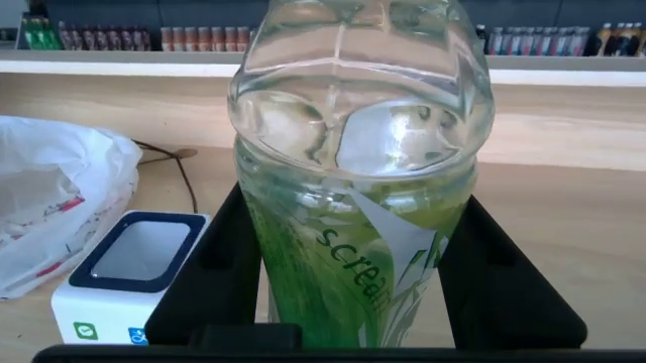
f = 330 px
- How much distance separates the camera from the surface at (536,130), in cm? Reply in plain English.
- It's about 50.8 centimetres away.
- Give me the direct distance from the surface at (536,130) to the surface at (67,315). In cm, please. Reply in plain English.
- My estimate is 60.5 centimetres.
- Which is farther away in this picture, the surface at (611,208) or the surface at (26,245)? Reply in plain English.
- The surface at (611,208) is farther.
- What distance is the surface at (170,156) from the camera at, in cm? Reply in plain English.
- I'd say 60.0 centimetres.
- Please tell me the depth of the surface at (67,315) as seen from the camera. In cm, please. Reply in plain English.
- About 24.2 centimetres.
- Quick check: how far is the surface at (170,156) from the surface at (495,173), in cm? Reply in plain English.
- About 55.1 centimetres.
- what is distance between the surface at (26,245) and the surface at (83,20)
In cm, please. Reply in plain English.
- About 200.0 centimetres, straight-line.
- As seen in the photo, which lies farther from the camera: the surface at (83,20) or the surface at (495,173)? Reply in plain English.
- I'd go with the surface at (83,20).
